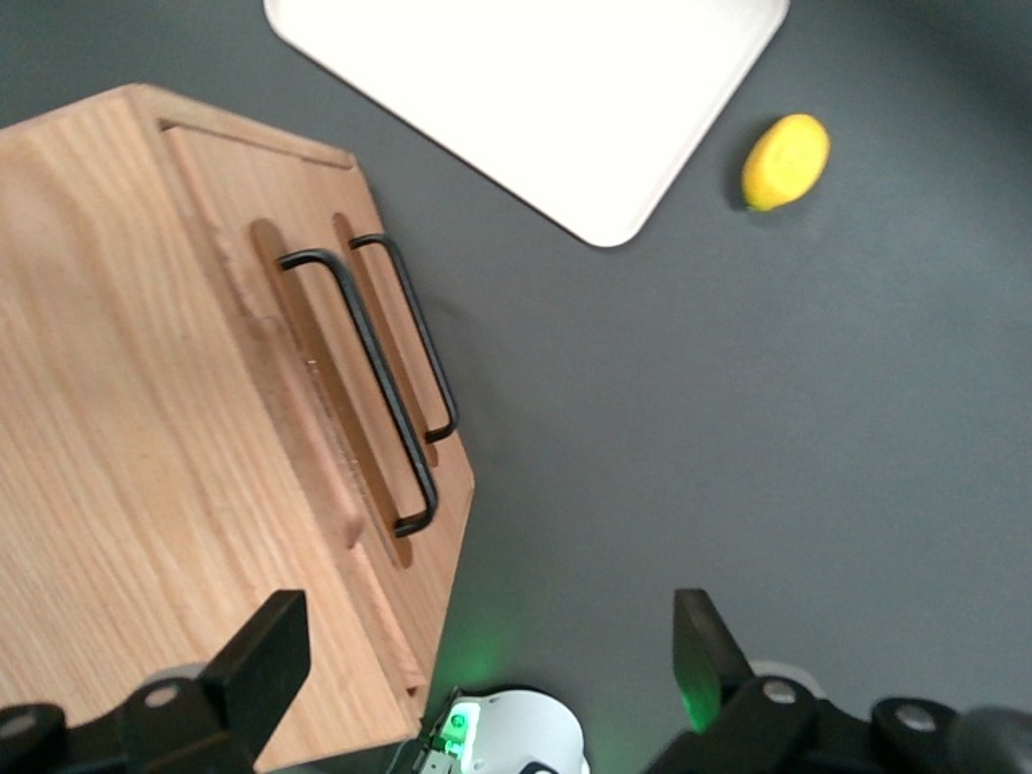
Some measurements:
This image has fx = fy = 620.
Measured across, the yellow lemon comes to 0.059 meters.
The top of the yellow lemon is 0.040 meters above the table.
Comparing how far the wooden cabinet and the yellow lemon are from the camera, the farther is the yellow lemon.
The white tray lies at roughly 0.547 meters from the camera.
